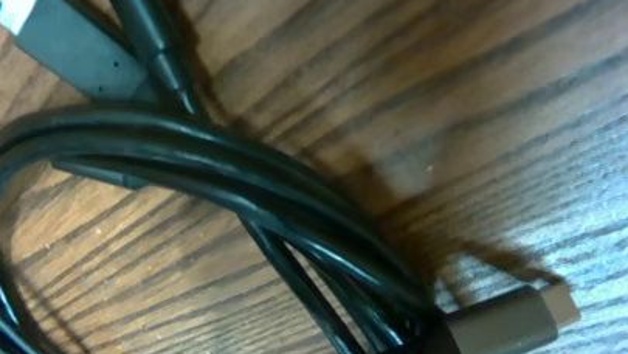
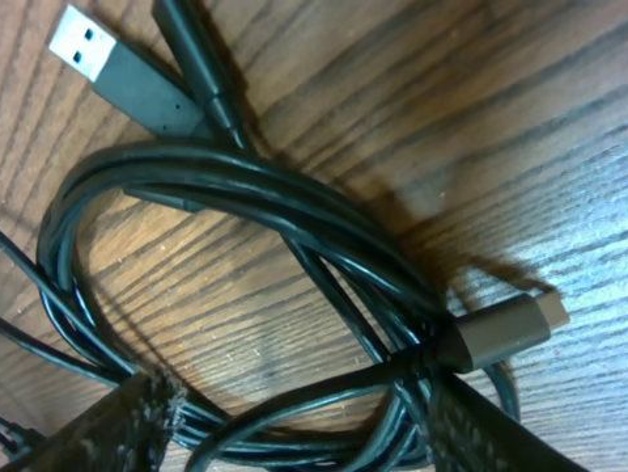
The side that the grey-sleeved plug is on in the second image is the right.
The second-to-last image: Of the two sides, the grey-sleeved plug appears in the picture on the right.
